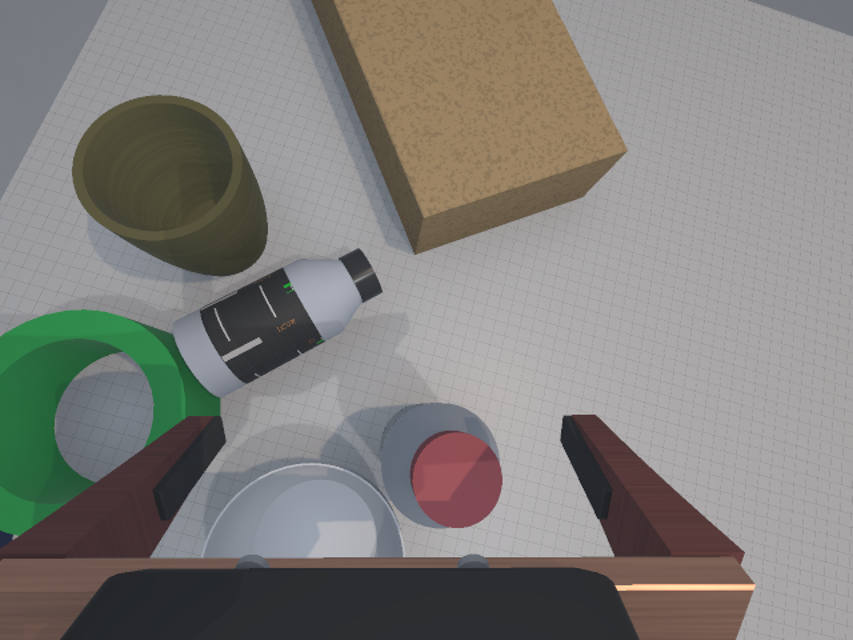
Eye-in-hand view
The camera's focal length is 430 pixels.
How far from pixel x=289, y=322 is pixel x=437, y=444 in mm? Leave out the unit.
118

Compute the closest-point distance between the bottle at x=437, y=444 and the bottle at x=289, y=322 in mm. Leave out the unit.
57

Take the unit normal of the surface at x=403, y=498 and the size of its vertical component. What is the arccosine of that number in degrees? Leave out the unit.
64

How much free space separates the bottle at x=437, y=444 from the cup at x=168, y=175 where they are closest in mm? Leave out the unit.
122

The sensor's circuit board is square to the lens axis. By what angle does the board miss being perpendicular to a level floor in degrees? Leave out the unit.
77

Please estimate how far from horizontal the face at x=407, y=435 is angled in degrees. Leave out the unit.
64

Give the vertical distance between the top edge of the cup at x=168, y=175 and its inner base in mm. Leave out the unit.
79

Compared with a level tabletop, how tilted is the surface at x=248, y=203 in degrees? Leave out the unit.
89

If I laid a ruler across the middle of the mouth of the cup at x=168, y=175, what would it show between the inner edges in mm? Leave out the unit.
64

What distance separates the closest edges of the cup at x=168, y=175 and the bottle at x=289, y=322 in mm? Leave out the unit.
15

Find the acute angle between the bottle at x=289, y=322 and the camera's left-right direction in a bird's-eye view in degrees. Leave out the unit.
31

